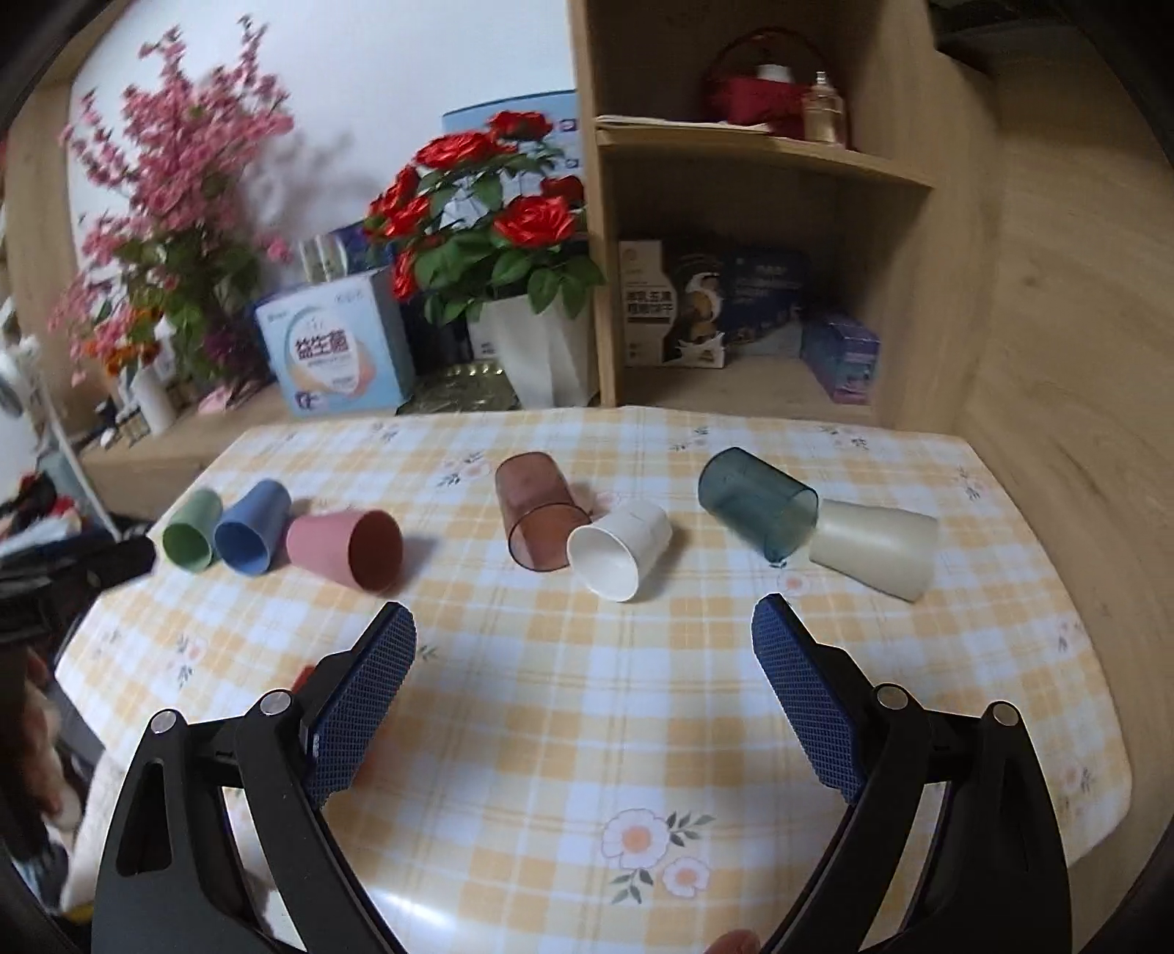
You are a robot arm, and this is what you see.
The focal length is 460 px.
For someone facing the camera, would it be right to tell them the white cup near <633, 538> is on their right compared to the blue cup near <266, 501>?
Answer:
No.
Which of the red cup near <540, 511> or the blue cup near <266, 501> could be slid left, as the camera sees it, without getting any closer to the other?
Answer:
The blue cup.
